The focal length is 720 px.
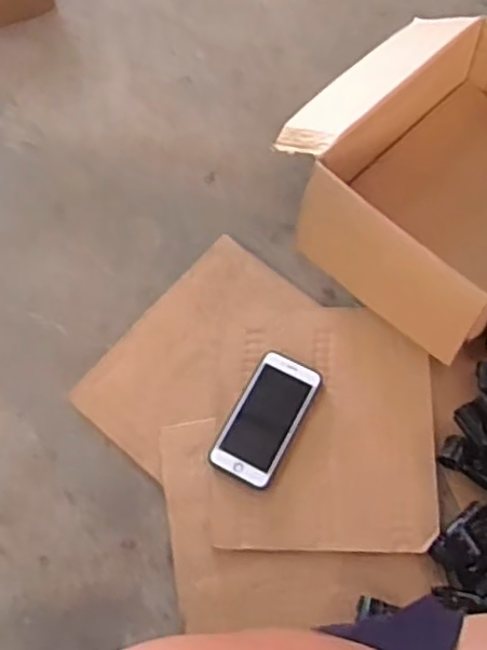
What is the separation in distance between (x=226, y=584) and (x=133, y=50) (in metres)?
0.796

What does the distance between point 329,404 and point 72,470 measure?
0.319 m

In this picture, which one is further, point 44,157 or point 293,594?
point 44,157

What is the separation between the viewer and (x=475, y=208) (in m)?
0.960

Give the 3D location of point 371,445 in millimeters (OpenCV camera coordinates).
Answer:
(153, 142, 847)

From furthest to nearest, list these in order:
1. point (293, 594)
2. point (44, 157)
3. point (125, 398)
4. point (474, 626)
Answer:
point (44, 157) > point (125, 398) > point (293, 594) > point (474, 626)

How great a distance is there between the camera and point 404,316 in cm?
87.1

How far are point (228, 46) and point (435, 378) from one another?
0.608 metres

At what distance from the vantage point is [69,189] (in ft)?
3.309

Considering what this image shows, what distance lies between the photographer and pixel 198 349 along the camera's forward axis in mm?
912

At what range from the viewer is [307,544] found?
2.655 ft

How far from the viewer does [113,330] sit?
0.922 meters

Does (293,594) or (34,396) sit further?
(34,396)

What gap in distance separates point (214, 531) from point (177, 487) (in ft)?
0.221

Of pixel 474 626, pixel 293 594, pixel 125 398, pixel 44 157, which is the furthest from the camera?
pixel 44 157

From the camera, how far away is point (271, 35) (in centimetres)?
111.2

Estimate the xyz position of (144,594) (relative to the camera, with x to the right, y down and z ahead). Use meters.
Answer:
(-0.110, 0.301, 0.815)

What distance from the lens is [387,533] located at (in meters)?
0.802

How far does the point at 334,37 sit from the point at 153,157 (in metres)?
0.340

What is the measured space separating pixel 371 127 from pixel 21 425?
1.893ft

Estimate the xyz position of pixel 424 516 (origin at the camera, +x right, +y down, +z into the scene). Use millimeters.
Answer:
(203, 213, 799)

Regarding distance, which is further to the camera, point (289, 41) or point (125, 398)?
point (289, 41)

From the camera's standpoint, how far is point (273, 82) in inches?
41.90
